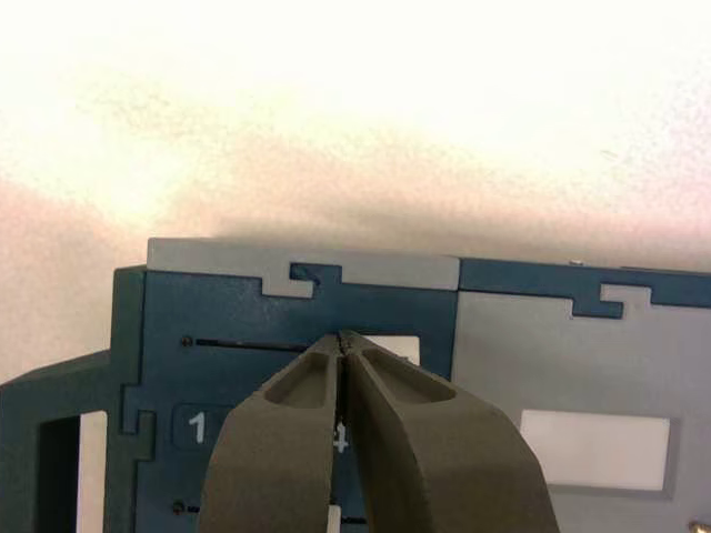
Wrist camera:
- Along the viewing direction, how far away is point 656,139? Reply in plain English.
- 0.249 metres.
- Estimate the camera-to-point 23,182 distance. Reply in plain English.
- Around 0.225 metres.
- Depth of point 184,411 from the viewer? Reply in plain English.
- 0.151 metres, roughly.
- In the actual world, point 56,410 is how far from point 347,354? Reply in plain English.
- Approximately 0.103 metres.
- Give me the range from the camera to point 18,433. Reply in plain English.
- Approximately 0.148 metres.
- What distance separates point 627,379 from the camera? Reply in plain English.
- Depth: 0.163 metres.
